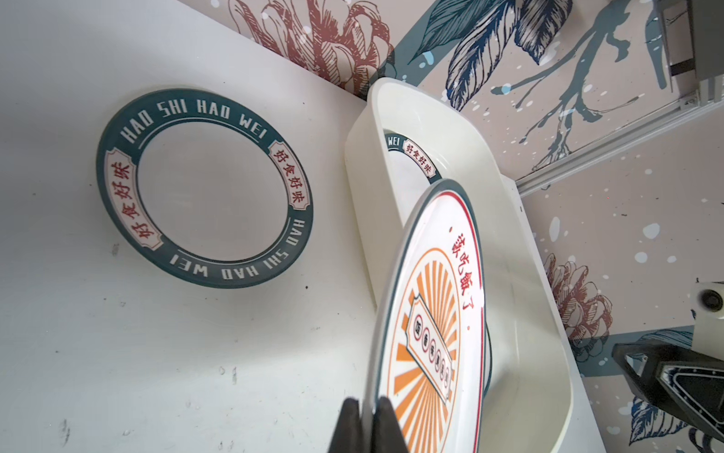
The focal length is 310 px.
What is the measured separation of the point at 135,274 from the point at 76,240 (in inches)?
1.60

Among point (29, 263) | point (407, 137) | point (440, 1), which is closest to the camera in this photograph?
point (29, 263)

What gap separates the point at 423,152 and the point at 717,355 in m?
0.41

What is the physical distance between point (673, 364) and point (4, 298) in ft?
1.70

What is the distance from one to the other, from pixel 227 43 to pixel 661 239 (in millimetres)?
932

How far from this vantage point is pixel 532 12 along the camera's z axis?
461mm

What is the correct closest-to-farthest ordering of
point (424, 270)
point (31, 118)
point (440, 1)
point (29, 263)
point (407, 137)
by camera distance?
point (424, 270) < point (29, 263) < point (31, 118) < point (440, 1) < point (407, 137)

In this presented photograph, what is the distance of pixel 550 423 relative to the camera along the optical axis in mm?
407

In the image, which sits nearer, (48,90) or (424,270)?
(424,270)

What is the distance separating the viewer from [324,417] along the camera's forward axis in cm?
28.3

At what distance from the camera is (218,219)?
280 millimetres

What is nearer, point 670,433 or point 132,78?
point 132,78

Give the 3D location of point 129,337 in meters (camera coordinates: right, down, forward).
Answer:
(-0.158, 0.071, 0.210)

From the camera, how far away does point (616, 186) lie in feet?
2.55

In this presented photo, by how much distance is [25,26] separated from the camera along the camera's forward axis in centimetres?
23.9

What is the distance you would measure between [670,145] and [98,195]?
1.04 m

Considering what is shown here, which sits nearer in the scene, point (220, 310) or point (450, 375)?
point (450, 375)

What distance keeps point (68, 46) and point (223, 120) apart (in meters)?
0.12

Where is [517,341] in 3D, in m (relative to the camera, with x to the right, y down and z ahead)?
(0.256, 0.177, 0.503)

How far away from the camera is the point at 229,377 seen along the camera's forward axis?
0.795ft

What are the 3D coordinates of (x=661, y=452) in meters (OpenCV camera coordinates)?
(0.659, 0.464, 0.663)

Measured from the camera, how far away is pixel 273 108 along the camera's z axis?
377mm

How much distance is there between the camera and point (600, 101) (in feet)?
2.21
